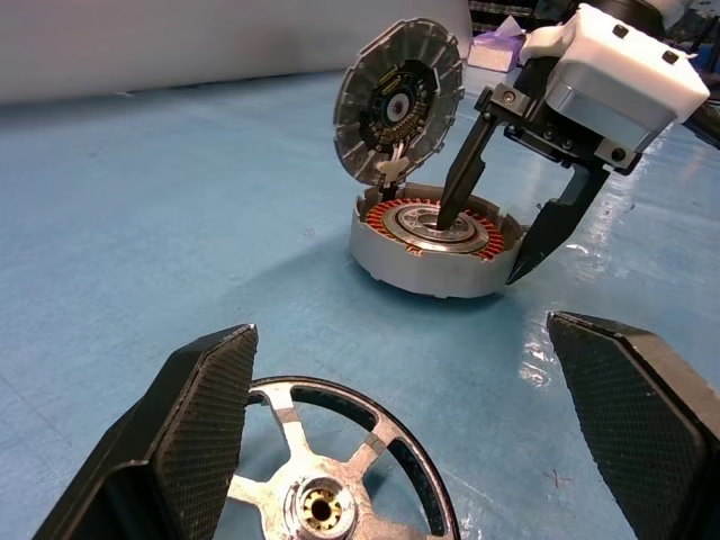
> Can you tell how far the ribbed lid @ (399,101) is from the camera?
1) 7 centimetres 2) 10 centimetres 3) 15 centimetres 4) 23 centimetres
4
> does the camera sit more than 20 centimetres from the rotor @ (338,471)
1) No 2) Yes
1
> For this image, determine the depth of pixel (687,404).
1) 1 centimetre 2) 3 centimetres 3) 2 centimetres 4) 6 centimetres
4
